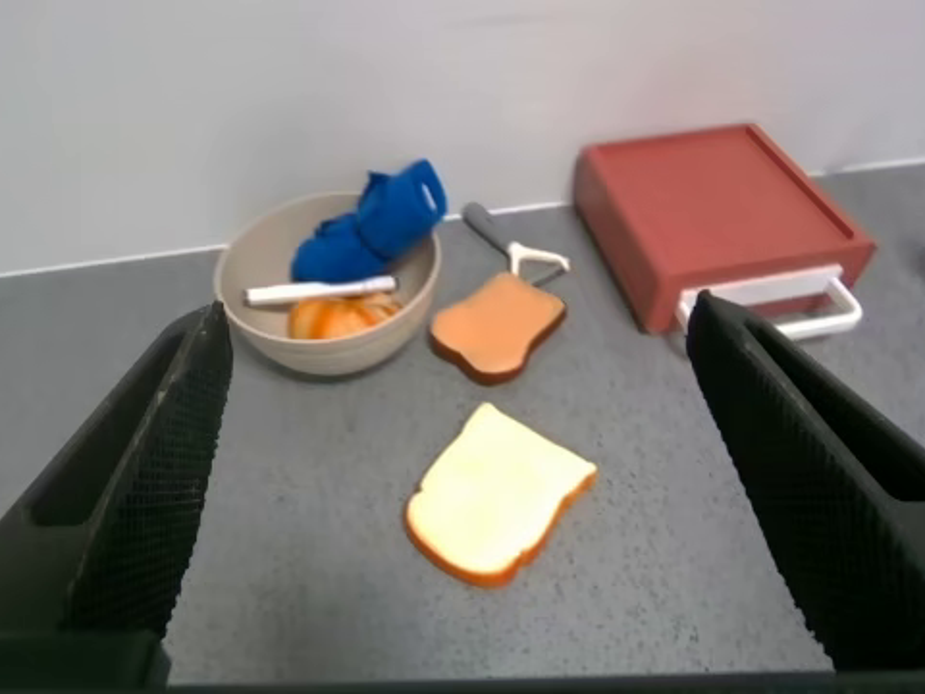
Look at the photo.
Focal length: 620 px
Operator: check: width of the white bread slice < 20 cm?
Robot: Yes.
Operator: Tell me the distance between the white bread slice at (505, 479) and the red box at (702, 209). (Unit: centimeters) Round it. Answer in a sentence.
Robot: They're about 34 cm apart.
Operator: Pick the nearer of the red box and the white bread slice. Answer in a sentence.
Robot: The white bread slice is in front.
